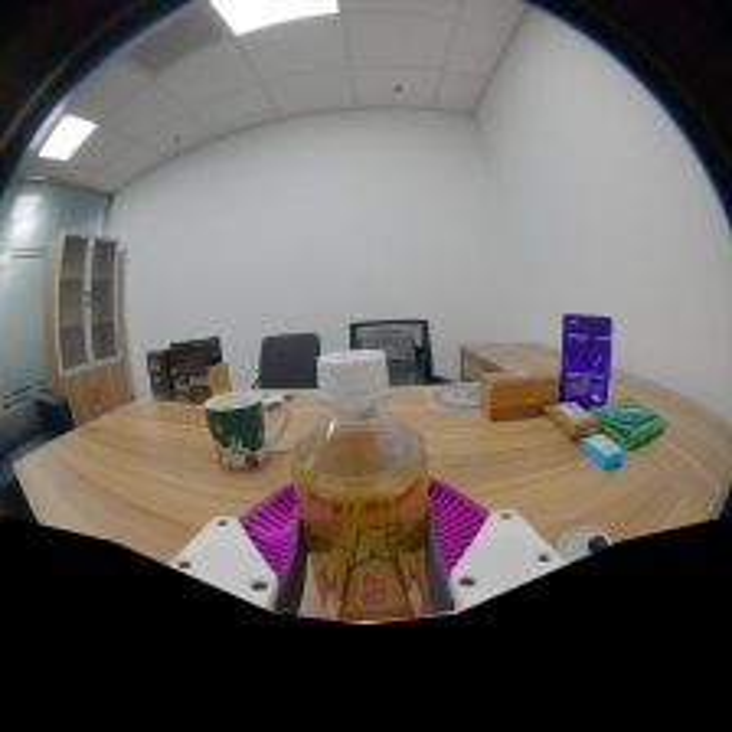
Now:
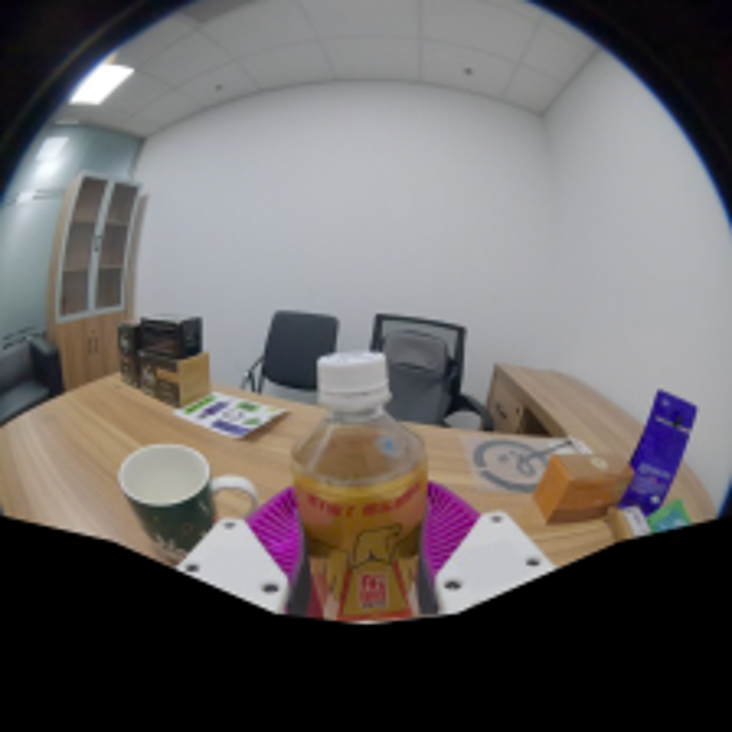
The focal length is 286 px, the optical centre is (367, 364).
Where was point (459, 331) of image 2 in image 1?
[422, 324]
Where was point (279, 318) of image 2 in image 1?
[267, 343]
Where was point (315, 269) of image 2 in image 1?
[291, 295]
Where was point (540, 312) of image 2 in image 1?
[496, 294]
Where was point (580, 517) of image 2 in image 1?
[518, 415]
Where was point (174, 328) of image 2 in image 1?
[201, 344]
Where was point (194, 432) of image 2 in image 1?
hidden
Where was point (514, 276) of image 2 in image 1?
[466, 268]
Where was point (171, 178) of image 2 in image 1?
[145, 230]
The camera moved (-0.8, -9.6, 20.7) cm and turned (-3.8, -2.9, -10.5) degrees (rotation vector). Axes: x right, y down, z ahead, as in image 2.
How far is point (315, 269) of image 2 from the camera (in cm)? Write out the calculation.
Same point in image 1: (291, 295)
Lens distortion: small
Without the rotation = (291, 295) rotated by (3.8, 2.9, 10.5) degrees = (321, 264)
Disparity in x = 321 - 315 = 6 px, too small to triangulate
Depth by eye ≈ 160.7 cm
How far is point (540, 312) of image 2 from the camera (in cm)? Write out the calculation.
Same point in image 1: (496, 294)
Lens distortion: too large to triangulate
Depth by eye ≈ 149.7 cm
